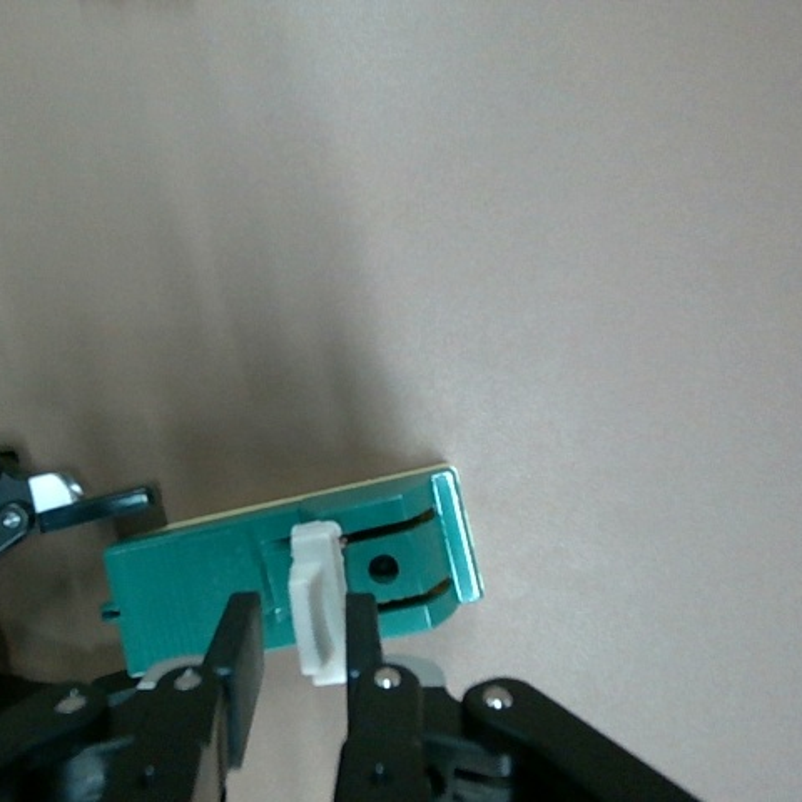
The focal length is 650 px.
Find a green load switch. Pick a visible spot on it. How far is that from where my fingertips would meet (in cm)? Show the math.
Where the fingertips would meet: pixel (295, 638), depth ≈ 16.4 cm
Green load switch: pixel (406, 535), depth ≈ 18.8 cm
Ahead = object depth - fingertip depth = 18.8 - 16.4 = 2.4 cm
Right of the fingertips ≈ 3.1 cm
Down from the fingertips ≈ -2.1 cm
Distance = √(ahead² + right² + down²) = √(2.4² + 3.1² + (-2.1)²) = 4.4 cm
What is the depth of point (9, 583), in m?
0.241
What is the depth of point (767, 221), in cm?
23.1
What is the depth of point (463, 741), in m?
0.107
